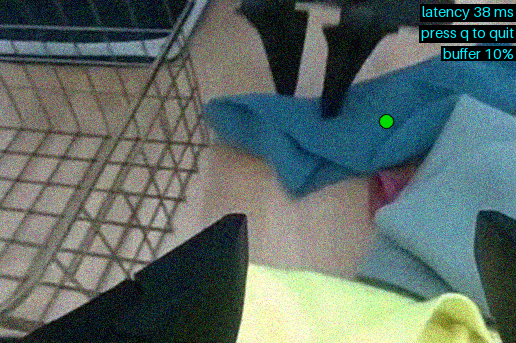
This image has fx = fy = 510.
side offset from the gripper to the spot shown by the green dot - Right by 1.6 in
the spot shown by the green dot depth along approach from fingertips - 9.3 in
